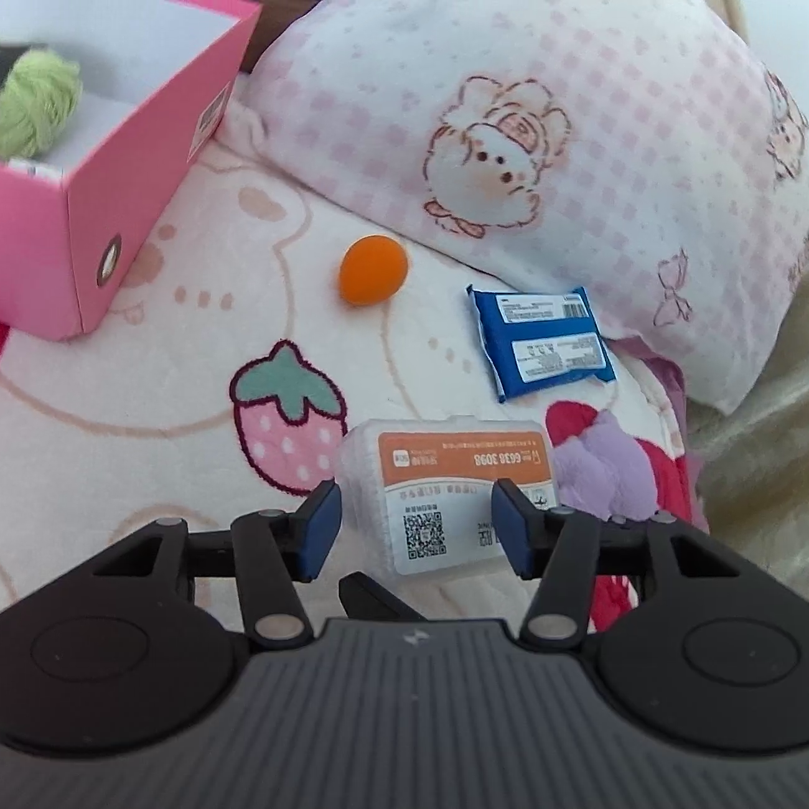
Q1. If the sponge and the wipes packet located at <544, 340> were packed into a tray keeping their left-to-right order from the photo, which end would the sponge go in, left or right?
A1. Left.

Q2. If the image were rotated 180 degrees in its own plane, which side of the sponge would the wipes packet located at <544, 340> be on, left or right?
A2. Left.

